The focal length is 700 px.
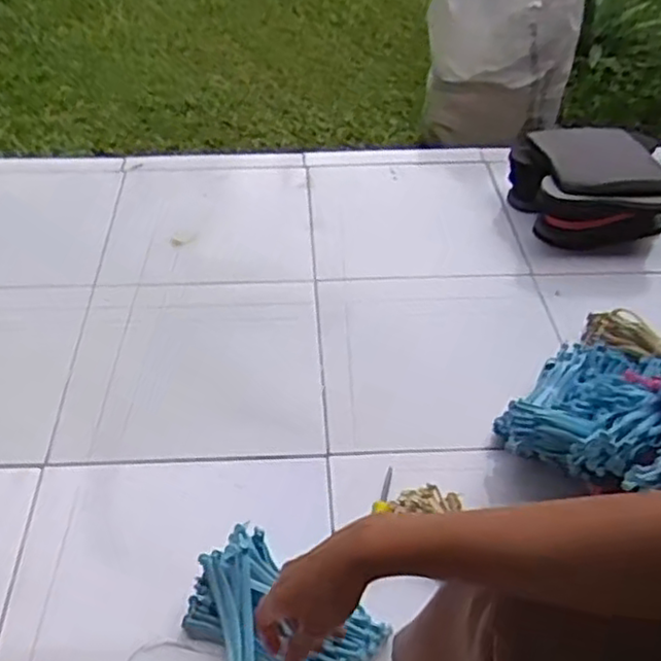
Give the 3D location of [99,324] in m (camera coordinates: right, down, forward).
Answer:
(-0.430, -0.009, 1.298)

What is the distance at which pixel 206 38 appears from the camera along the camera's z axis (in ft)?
8.124

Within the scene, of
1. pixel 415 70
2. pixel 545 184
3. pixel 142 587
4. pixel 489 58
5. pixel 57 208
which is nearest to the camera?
pixel 142 587

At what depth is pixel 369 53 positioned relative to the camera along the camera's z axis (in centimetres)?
253.3

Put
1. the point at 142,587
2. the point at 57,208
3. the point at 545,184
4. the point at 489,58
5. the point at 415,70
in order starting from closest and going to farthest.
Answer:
1. the point at 142,587
2. the point at 545,184
3. the point at 57,208
4. the point at 489,58
5. the point at 415,70

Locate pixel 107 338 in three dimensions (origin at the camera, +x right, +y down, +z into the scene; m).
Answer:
(-0.422, 0.016, 1.319)

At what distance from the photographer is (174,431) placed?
1458mm

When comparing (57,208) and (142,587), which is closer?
(142,587)

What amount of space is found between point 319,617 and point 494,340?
91.7cm

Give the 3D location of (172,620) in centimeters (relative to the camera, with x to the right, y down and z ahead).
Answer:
(-20.5, 37.6, 88.4)

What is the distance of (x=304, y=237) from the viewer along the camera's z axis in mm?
1407

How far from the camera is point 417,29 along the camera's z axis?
2640mm

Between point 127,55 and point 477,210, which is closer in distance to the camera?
point 477,210

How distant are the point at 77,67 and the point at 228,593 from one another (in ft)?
6.829

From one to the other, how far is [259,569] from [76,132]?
5.443 feet

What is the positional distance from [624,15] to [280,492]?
2020mm

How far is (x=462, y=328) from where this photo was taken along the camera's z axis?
4.185 feet

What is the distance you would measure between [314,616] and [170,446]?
109.3 centimetres

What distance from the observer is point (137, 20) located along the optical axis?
2645mm

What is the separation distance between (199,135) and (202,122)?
5.3cm

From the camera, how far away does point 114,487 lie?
90.7 cm

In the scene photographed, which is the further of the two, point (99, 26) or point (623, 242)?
point (99, 26)

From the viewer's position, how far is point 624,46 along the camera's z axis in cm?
218.4
